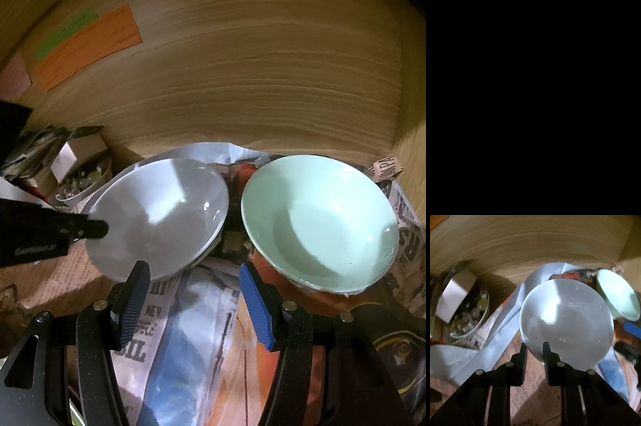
<question>More than 5 inches between the camera and point x=326, y=324? (yes/no)</question>
<answer>No.</answer>
<question>More than 12 inches between the camera and the white bowl at x=160, y=216? (yes/no)</question>
<answer>No.</answer>
<question>More than 13 inches between the camera and the green bowl at x=320, y=223? (yes/no)</question>
<answer>No.</answer>
<question>More than 20 inches between the camera and point x=318, y=109? (yes/no)</question>
<answer>No.</answer>
<question>More than 3 inches between the camera and point x=170, y=360? (yes/no)</question>
<answer>Yes.</answer>
